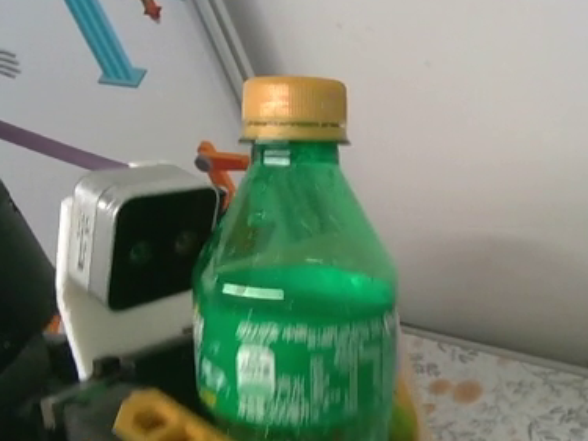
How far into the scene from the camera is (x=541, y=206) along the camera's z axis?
679 millimetres

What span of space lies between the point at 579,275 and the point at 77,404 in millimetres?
633

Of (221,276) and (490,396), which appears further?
(490,396)

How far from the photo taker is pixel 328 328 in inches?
6.53

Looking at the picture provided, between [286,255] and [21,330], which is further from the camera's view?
[21,330]

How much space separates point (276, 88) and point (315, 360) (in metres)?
0.076

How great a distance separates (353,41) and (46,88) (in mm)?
353

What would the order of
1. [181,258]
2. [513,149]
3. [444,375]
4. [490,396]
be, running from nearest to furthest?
1. [181,258]
2. [513,149]
3. [490,396]
4. [444,375]

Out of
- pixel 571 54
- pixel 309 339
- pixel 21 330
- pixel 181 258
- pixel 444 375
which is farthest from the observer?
pixel 444 375

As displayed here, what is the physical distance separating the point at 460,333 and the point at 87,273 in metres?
0.773

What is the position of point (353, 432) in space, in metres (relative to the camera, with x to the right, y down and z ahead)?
(0.017, 0.060, 0.172)

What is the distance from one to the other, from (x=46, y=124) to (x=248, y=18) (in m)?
0.305

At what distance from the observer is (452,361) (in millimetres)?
810

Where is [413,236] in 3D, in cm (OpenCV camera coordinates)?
(17.0, 2.2, 86.6)

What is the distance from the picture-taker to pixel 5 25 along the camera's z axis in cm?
68.8

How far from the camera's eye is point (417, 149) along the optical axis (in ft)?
2.542

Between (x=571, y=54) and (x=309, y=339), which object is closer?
(x=309, y=339)

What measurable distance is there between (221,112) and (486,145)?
0.361 metres

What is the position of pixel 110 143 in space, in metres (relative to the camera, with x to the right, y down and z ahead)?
(-0.215, -0.090, 0.766)

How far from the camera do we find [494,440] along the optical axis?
0.665m

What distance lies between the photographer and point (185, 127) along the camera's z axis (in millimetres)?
826

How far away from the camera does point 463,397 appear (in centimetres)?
74.3

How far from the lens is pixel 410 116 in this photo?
0.758 metres
